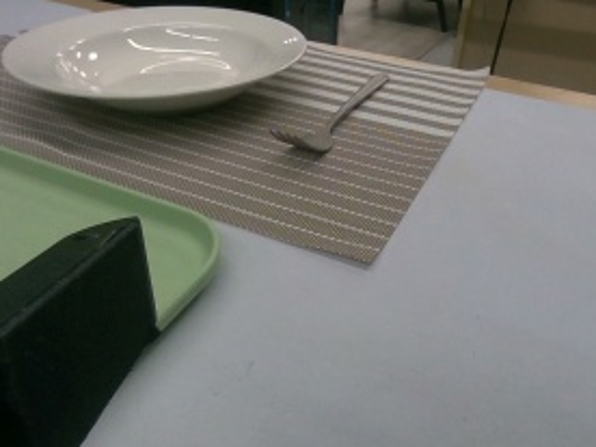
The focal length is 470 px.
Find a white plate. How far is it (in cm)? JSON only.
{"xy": [163, 59], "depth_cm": 40.0}
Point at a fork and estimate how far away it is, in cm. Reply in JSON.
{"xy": [316, 141], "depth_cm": 30.3}
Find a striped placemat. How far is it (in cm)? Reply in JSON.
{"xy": [206, 160], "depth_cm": 28.9}
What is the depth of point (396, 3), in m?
3.73
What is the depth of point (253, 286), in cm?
20.8
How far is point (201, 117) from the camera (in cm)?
33.5
